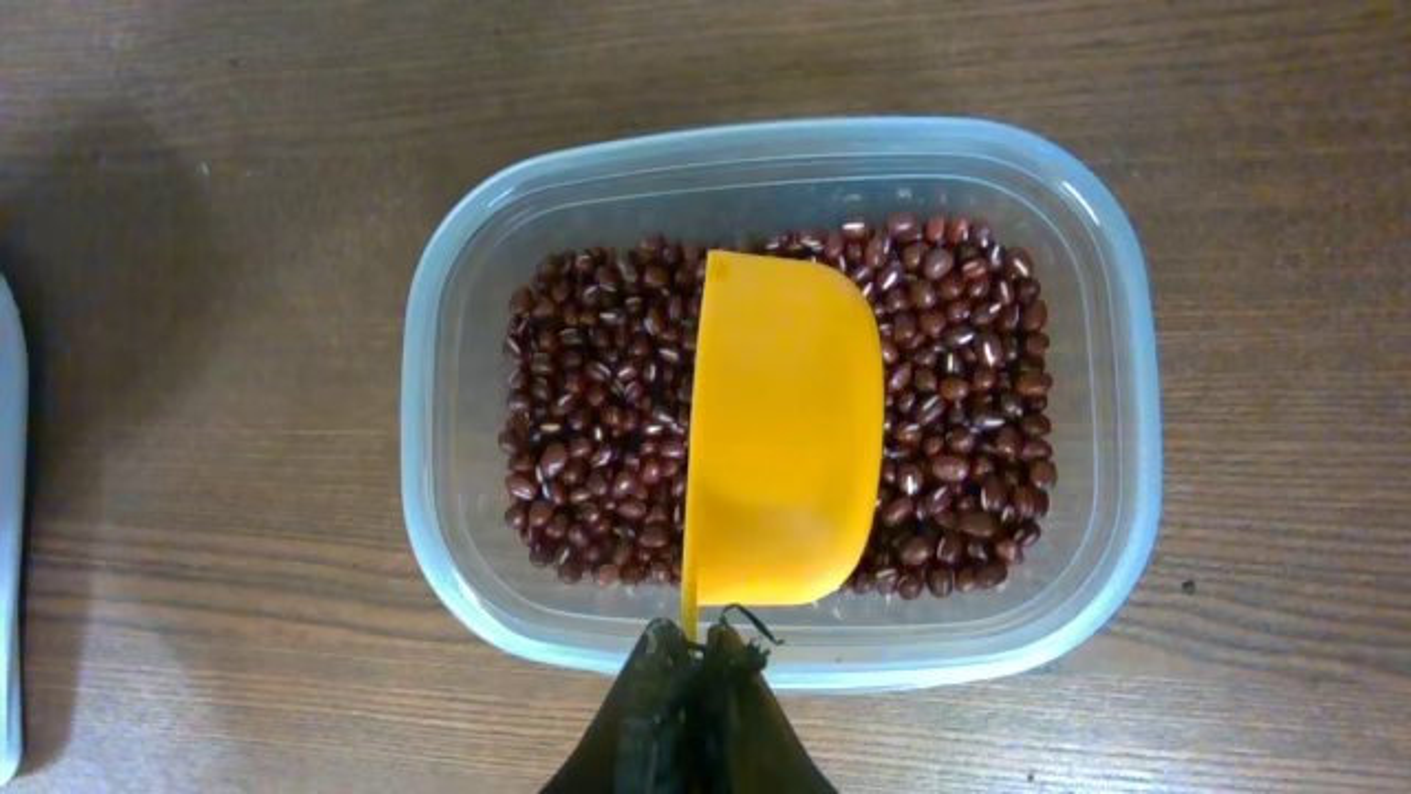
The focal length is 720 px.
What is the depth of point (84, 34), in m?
0.286
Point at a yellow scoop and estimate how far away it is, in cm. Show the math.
Pixel: (785, 400)
Opposite edges: (775, 604), (798, 263)
Apparent size = √((798 - 775)² + (604 - 263)²) = 342 px
Physical size ≈ 5.5 cm
Depth = focal length · physical size / apparent size = 720 · 5.5 / 342 = 11.6 cm
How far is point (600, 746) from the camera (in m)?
0.062
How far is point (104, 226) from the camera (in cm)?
27.5
